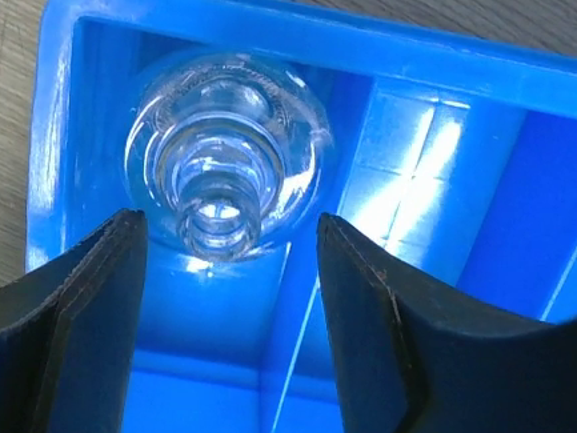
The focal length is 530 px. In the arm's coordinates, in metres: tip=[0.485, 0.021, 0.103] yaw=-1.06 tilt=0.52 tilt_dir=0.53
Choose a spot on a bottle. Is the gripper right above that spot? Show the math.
Bottle: pixel (231, 140)
Where the gripper would land: (230, 221)
Gap right in the image ~ 0.000 m
Gap up in the image ~ 0.021 m
Image right, in the arm's axes = (cos(yaw), sin(yaw)) = (cos(-1.06), sin(-1.06)) = (0.489, -0.872)
Image up, in the arm's axes = (-sin(yaw), cos(yaw)) = (0.872, 0.489)
Move = gap right * image right + gap up * image up = 0.000 * (0.489, -0.872) + 0.021 * (0.872, 0.489) = (0.018, 0.010) m
New position = tip + move = (0.485, 0.021) + (0.018, 0.010) = (0.503, 0.031) m
Length of the move = sqrt(0.018**2 + 0.010**2) = 0.021 m
Lined up (within 0.02 m)? 0.021 >= 0.02, so no
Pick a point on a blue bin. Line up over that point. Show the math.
Blue bin: pixel (503, 167)
Where the gripper would land: (230, 221)
Gap right in the image ~ 0.117 m
Gap up in the image ~ -0.014 m (measured in the arm's xy plane; from this camera angle, the point appears above the landing spot)
Image right, in the arm's axes = (cos(yaw), sin(yaw)) = (cos(-1.06), sin(-1.06)) = (0.489, -0.872)
Image up, in the arm's axes = (-sin(yaw), cos(yaw)) = (0.872, 0.489)
Move = gap right * image right + gap up * image up = 0.117 * (0.489, -0.872) + (-0.014) * (0.872, 0.489) = (0.045, -0.109) m
New position = tip + move = (0.485, 0.021) + (0.045, -0.109) = (0.530, -0.088) m
Length of the move = sqrt(0.045**2 + (-0.109)**2) = 0.118 m
Lined up to begin with (within 0.02 m)? 0.118 >= 0.02, so no
